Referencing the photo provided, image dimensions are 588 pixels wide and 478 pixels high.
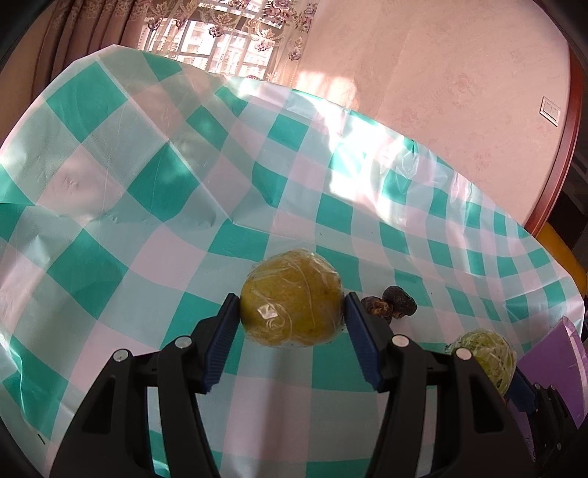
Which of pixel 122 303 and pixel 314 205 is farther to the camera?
pixel 314 205

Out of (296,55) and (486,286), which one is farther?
(296,55)

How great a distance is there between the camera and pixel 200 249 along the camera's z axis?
211 mm

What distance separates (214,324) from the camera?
89 mm

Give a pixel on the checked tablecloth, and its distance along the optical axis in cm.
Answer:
(146, 206), 16.3 cm

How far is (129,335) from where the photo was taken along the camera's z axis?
0.12 metres

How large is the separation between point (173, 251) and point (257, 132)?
233mm

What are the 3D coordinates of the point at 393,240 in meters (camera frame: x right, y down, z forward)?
(0.168, -0.002, 0.354)

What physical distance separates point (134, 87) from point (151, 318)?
19.6cm

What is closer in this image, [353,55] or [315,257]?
[315,257]

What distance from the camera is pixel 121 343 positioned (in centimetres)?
11.3

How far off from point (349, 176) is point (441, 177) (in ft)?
0.69

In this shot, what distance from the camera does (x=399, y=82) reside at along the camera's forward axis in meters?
0.73

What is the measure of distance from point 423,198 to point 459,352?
0.41 m

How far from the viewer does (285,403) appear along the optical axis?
124 millimetres

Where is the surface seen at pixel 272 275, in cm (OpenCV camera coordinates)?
(-1.0, 1.7, 11.2)

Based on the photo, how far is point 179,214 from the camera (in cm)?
19.8

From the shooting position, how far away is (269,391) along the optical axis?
128 mm
